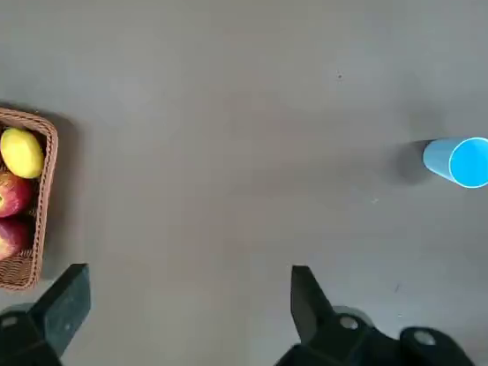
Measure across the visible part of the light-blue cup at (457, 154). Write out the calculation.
Real size ~ 6.6 cm
Endpoints: (457, 138), (457, 183)
Size in the image = 183 - 138 = 45 px
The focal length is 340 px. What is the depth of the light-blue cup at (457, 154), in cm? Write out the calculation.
Distance from the camera = focal length * real size / size in the image = 340 * 6.6 / 45 = 49.9 cm
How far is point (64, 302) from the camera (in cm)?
12.0
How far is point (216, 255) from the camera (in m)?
0.619
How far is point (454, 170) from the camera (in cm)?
51.1
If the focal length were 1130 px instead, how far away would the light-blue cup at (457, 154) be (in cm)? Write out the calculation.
Distance from the camera = focal length * real size / size in the image = 1130 * 6.6 / 45 = 165.7 cm
